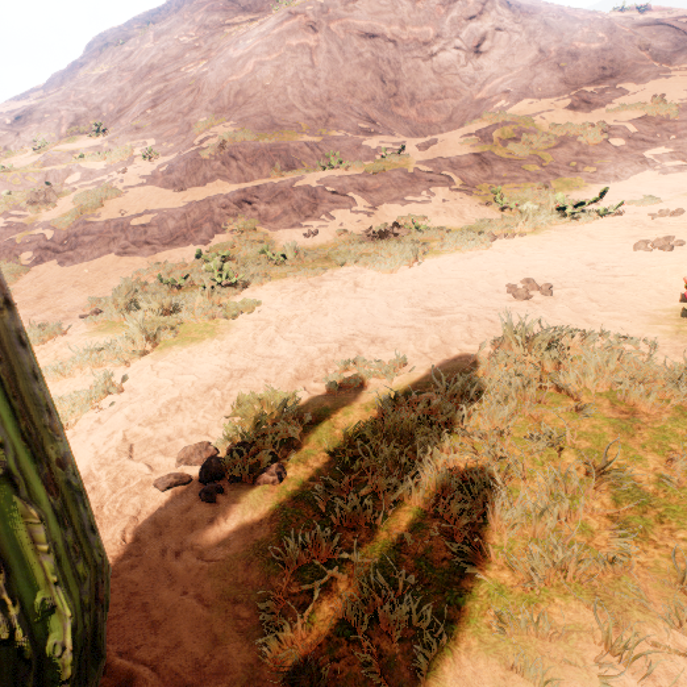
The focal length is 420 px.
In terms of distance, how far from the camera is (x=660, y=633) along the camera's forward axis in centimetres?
126

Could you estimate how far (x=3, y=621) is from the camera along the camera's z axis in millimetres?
752

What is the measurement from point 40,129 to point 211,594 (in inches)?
1269

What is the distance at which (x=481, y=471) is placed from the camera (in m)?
2.04

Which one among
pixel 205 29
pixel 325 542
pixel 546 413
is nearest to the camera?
pixel 325 542

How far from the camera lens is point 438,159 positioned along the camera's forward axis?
1317cm

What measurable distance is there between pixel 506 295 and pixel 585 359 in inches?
82.9

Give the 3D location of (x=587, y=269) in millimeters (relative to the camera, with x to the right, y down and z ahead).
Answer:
(3140, -949, 5517)

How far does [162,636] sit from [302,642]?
54 centimetres

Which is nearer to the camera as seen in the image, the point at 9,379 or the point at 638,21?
the point at 9,379

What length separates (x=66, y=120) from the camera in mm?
25070

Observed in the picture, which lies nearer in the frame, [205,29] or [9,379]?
[9,379]

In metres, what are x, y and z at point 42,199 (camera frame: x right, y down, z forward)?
(-10.52, -5.02, 14.69)

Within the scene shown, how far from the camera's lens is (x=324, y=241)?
34.7ft

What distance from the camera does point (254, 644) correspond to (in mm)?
1420

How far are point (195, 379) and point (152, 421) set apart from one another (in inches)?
27.0

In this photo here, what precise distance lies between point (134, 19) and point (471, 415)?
156 feet

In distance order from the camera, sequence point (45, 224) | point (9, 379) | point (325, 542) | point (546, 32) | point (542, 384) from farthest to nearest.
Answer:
1. point (546, 32)
2. point (45, 224)
3. point (542, 384)
4. point (325, 542)
5. point (9, 379)

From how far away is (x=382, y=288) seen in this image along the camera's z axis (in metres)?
6.07

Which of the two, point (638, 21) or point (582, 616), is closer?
point (582, 616)

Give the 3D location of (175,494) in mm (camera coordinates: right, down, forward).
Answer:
(-955, 859, 2350)

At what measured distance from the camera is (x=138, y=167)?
53.6 ft

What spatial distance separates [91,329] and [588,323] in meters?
6.45
